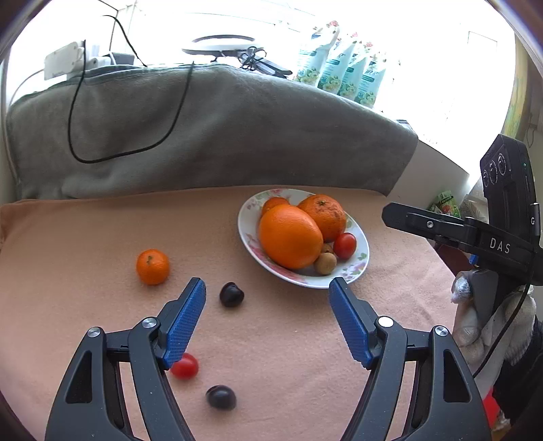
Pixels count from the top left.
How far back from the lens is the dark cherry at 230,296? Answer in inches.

Roughly 7.5 in from the viewpoint.

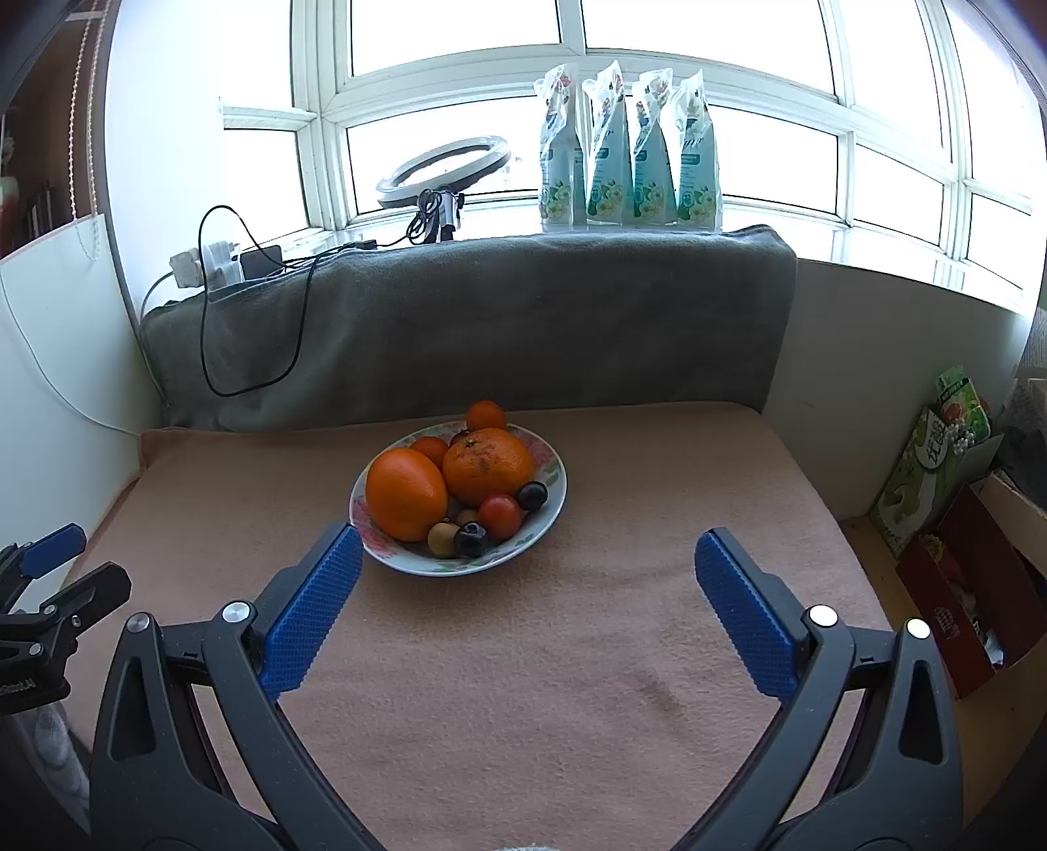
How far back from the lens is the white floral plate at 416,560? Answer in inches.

Roughly 10.5 in from the viewpoint.

